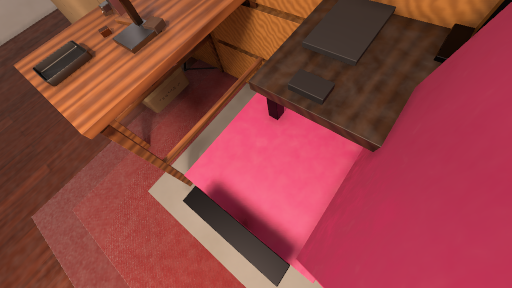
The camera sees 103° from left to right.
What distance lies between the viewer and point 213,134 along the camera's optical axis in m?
1.376

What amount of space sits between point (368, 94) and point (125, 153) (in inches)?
58.99

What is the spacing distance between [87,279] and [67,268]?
15.2 centimetres

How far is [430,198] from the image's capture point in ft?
0.625

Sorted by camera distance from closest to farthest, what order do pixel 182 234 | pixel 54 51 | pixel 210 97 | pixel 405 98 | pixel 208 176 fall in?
pixel 405 98, pixel 208 176, pixel 54 51, pixel 182 234, pixel 210 97

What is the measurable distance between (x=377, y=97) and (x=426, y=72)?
14.2 cm

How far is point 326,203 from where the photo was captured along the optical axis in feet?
1.889

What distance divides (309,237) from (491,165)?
1.360 feet

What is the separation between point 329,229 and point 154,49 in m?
0.745

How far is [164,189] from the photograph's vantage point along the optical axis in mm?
1251

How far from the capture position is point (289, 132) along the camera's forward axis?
690 millimetres

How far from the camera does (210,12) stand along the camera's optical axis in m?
0.738

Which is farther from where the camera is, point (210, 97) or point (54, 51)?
point (210, 97)

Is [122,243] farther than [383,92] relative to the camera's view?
Yes

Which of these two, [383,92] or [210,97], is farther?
[210,97]

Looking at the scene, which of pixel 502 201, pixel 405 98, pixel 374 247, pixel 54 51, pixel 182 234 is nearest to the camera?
pixel 502 201

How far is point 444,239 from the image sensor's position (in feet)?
0.488

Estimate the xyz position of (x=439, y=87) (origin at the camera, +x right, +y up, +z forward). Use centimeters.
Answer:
(31.0, 9.5, 34.6)

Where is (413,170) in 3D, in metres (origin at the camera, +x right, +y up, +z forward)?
(0.193, -0.032, 0.251)

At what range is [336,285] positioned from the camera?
0.245m

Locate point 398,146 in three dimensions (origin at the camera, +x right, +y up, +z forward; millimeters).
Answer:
(241, -4, 346)

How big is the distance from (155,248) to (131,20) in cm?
108.5

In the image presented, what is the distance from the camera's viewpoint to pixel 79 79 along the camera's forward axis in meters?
0.675
